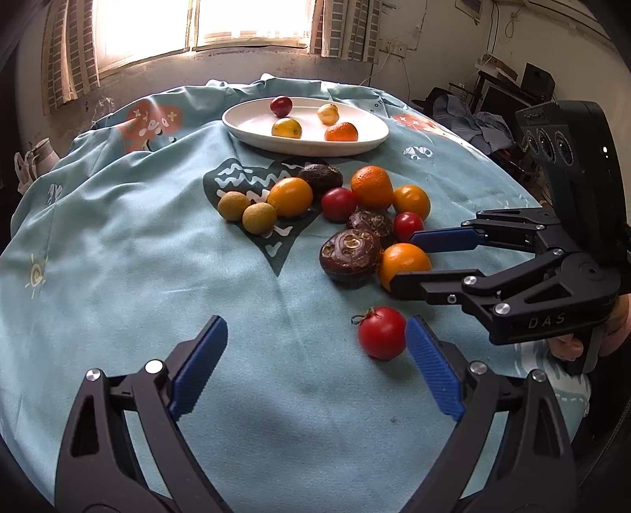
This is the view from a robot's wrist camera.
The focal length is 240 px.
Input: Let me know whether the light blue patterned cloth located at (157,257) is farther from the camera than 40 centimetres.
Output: No
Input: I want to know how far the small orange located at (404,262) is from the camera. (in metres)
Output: About 0.155 metres
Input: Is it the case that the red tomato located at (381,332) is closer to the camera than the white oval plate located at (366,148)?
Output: Yes
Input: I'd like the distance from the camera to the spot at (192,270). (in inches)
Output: About 6.4 inches
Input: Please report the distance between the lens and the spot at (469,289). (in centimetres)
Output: About 9.9 centimetres
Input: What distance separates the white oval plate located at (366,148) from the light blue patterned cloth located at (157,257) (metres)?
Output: About 0.260 metres
